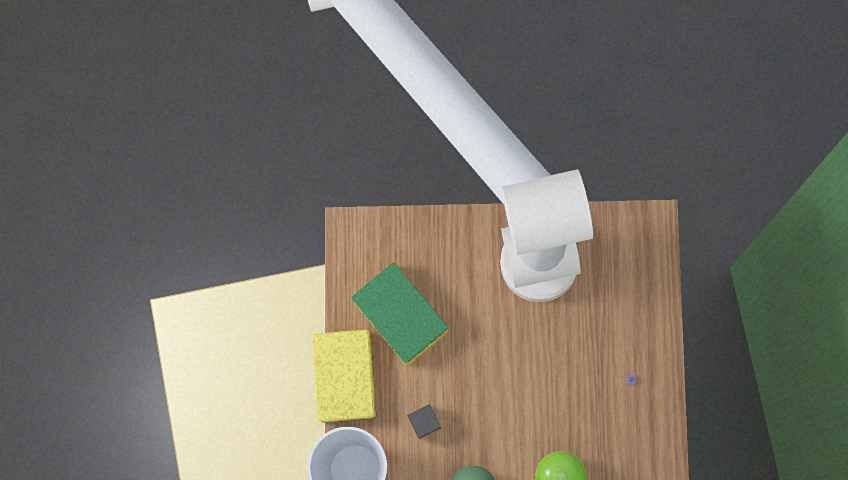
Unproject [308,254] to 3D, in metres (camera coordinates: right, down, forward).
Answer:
(-0.207, 0.026, 2.846)

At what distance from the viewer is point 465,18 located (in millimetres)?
2907

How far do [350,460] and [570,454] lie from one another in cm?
26.3

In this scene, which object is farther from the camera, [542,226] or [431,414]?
[431,414]

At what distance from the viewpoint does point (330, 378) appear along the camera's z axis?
6.197 ft

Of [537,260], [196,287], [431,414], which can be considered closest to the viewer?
[537,260]

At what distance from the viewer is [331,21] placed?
9.579 ft

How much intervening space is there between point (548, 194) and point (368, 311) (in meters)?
0.415

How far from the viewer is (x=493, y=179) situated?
1.598 metres

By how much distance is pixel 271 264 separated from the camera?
2.846m

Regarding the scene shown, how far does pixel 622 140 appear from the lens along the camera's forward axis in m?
2.852

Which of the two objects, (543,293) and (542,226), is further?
(543,293)

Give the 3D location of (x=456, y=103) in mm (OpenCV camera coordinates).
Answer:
(34, -141, 1640)

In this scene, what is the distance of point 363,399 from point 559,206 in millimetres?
451

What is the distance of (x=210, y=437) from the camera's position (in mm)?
1917

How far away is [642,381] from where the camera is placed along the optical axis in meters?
1.900

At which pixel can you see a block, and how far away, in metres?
[424,421], 1.875 metres

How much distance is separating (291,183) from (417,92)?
1220 mm
